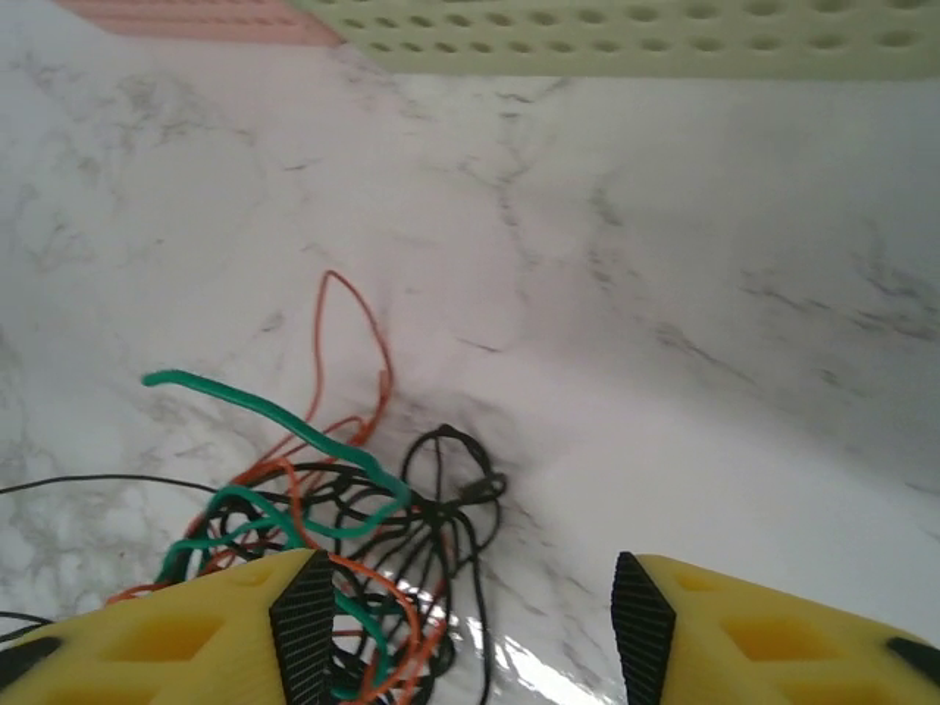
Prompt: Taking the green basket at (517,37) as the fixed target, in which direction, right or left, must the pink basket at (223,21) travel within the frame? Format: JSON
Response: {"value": "right"}

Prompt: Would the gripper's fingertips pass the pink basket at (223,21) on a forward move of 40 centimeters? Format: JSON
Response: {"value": true}

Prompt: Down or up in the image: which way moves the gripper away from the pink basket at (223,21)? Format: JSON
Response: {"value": "down"}

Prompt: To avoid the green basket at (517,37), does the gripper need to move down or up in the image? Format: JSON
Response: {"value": "down"}

